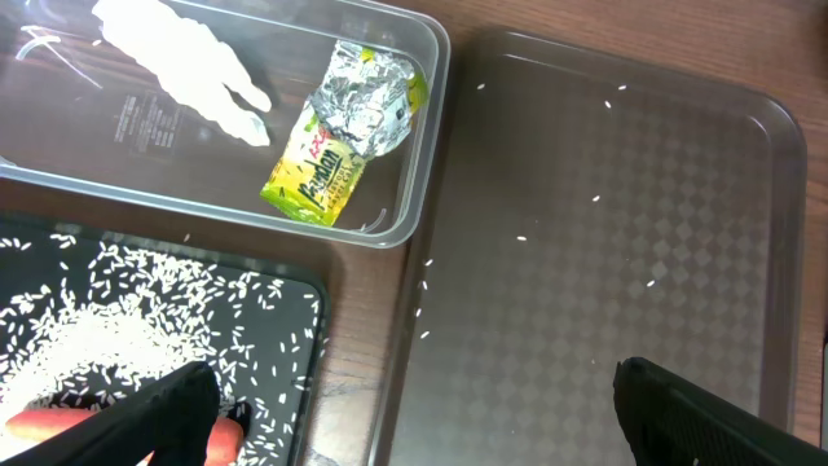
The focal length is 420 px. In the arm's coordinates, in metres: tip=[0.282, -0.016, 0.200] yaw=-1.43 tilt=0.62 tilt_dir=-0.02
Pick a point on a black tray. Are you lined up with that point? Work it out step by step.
Black tray: at (611, 234)
Where the gripper would land if lowered vertically: (380, 326)
Offset right in the picture ≈ 0.175 m
Offset up in the picture ≈ 0.070 m
Picture right, in the arm's axes = (cos(yaw), sin(yaw)) = (cos(-1.43), sin(-1.43)) = (0.140, -0.990)
Picture up, in the arm's axes = (-sin(yaw), cos(yaw)) = (0.990, 0.140)
Move = offset right × picture right + offset up × picture up = 0.175 × (0.140, -0.990) + 0.070 × (0.990, 0.140) = (0.094, -0.163) m
New position = tip + move = (0.282, -0.016) + (0.094, -0.163) = (0.376, -0.179) m
Length of the move = √(0.094² + (-0.163)²) = 0.188 m
Lined up (within 0.02 m)? 0.188 ≥ 0.02, so no
